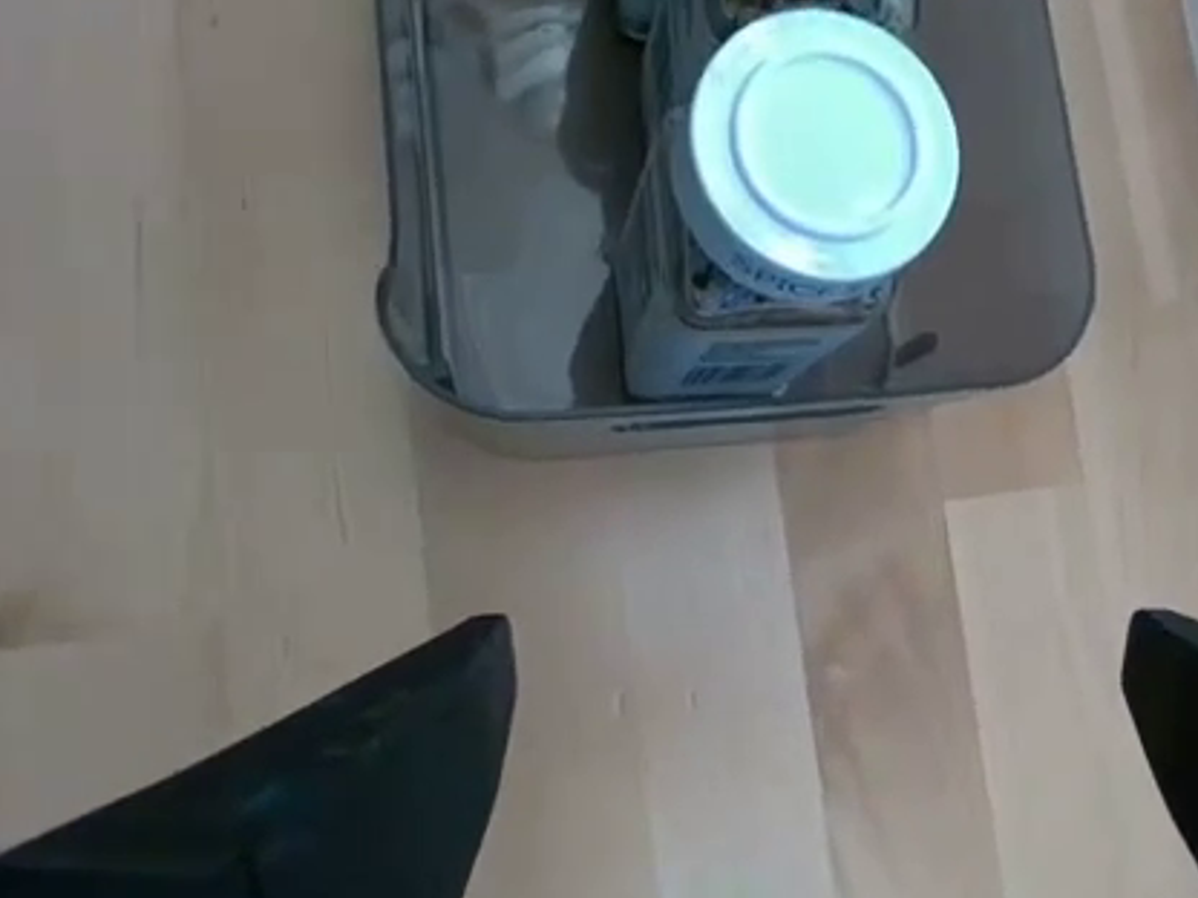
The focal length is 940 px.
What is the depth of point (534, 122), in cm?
25.9
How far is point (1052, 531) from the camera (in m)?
0.28
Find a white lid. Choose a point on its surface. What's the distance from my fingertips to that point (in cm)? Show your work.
Where the fingertips would meet: at (812, 669), depth ≈ 10.9 cm
White lid: at (825, 151), depth ≈ 14.9 cm
Forward = object depth - fingertip depth = 14.9 - 10.9 = 4.0 cm
Right of the fingertips ≈ 0.6 cm
Down from the fingertips ≈ -7.6 cm
Total distance = sqrt(forward^2 + right^2 + down^2) = sqrt(4.0^2 + 0.6^2 + (-7.6)^2) = 8.6 cm
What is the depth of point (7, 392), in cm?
22.1
